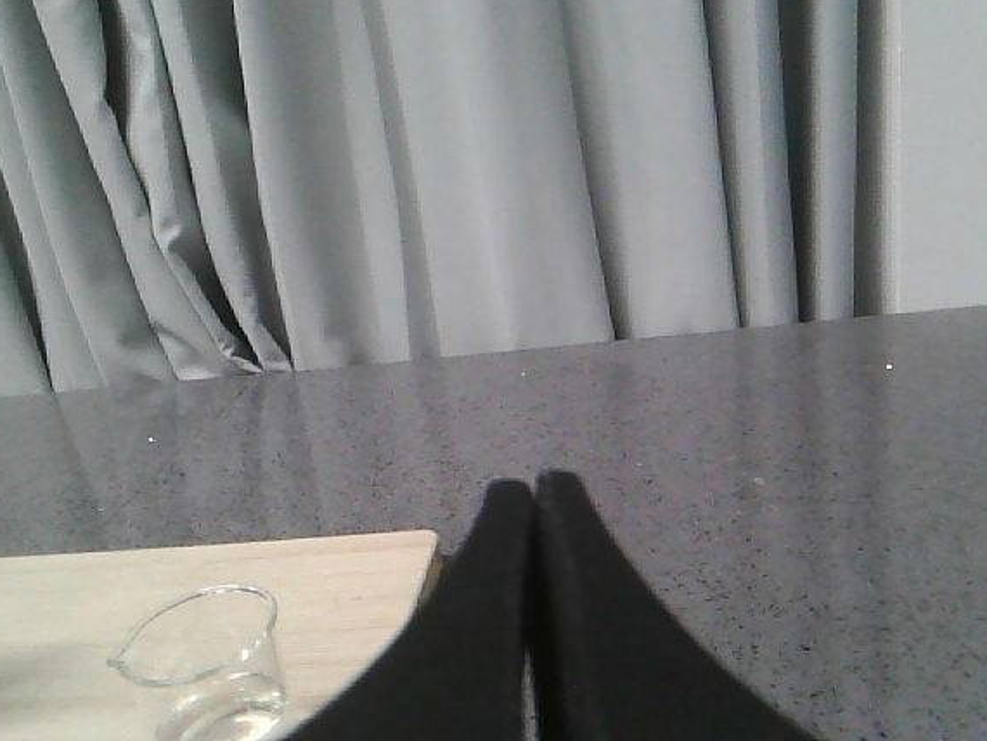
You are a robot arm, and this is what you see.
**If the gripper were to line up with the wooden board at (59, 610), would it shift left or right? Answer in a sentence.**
For alignment with the wooden board at (59, 610), the direction of travel is left.

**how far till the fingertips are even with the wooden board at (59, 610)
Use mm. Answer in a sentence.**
The remaining forward travel before the fingers are even with the wooden board at (59, 610) is 232 millimetres.

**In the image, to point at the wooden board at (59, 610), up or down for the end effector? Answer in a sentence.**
In the wrist camera image, pointing straight at the wooden board at (59, 610) requires the gripper to move down.

